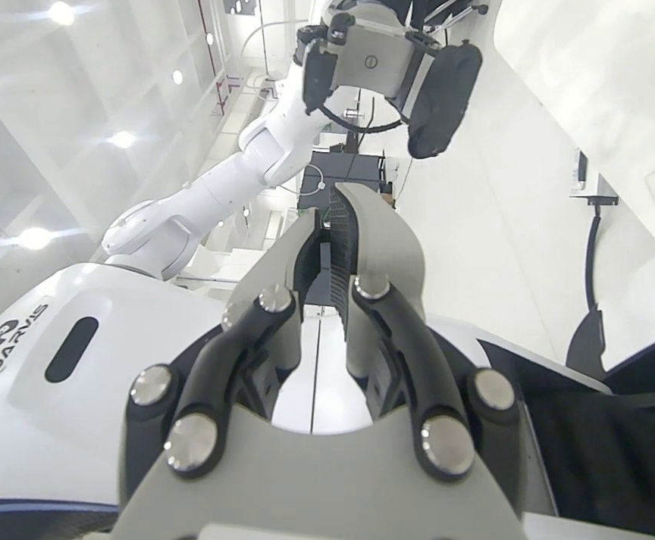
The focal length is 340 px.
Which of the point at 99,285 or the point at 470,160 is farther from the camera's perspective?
the point at 470,160

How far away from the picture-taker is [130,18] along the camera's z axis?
4410 mm

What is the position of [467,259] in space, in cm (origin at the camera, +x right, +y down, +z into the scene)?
(93.8, -9.9, 229.0)

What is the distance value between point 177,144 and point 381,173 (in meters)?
3.768

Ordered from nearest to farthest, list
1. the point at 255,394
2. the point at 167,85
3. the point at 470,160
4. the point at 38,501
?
the point at 255,394
the point at 38,501
the point at 470,160
the point at 167,85

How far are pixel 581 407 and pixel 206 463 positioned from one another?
734 millimetres

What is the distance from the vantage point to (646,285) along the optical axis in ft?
2.049

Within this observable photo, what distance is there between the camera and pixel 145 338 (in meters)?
0.407

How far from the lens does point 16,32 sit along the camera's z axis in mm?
3375

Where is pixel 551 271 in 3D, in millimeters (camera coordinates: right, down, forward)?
(936, -13, 1440)

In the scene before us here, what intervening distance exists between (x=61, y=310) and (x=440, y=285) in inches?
106.74

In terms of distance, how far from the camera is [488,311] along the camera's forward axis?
1992 millimetres

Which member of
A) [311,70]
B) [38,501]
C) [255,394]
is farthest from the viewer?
[38,501]

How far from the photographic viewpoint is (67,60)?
12.885 feet

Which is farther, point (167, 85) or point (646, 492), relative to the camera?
point (167, 85)

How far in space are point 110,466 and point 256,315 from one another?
1.235 ft

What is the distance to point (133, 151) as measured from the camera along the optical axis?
5.132m

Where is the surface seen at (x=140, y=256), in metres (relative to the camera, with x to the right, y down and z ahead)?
(-0.300, -0.028, 0.545)

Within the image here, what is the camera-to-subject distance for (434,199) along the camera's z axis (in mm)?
2990

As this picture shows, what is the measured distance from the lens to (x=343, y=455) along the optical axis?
0.207 ft

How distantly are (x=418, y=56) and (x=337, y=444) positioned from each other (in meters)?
0.217

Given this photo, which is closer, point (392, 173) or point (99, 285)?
point (99, 285)

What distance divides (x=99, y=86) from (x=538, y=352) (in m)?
5.743
